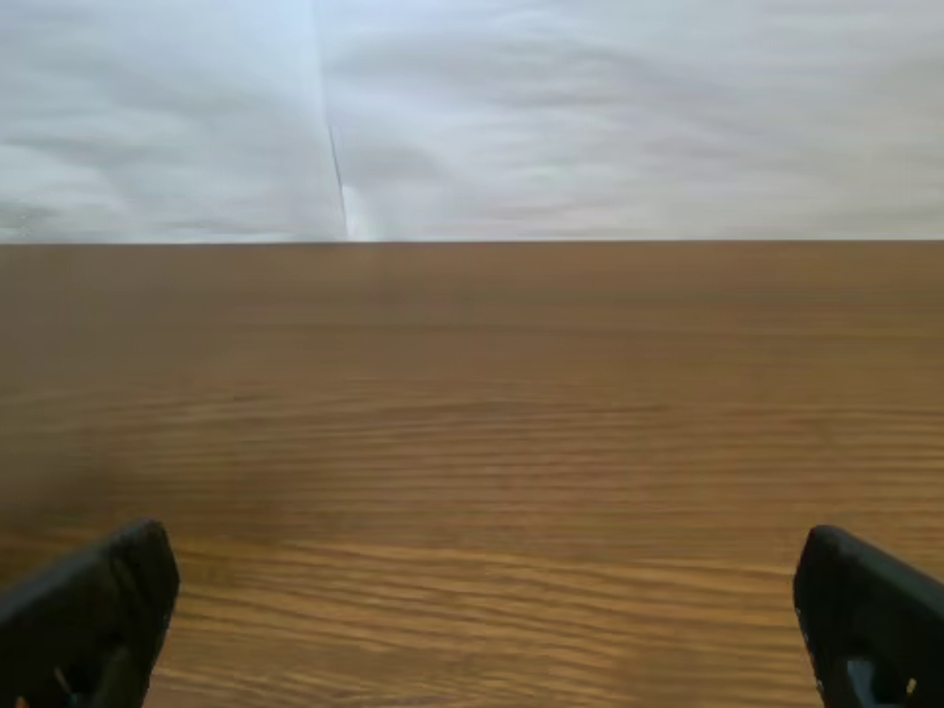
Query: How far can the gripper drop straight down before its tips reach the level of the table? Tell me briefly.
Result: The tips are 6.8 inches up.
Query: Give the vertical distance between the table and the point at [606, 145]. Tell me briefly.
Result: Its height is 3.7 inches.
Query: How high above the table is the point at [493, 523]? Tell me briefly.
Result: It's 0.0 inches up.
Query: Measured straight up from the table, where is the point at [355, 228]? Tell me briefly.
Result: Its height is 0.6 inches.
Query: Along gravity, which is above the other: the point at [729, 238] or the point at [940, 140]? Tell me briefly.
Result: The point at [940, 140] is higher.
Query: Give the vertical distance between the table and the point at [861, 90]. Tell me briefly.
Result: It's 5.2 inches up.
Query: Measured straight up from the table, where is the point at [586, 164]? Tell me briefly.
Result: Its height is 3.0 inches.
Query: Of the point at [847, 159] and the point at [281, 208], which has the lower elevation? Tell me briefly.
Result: It's the point at [281, 208].
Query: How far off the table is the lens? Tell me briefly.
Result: It's 10.0 inches up.
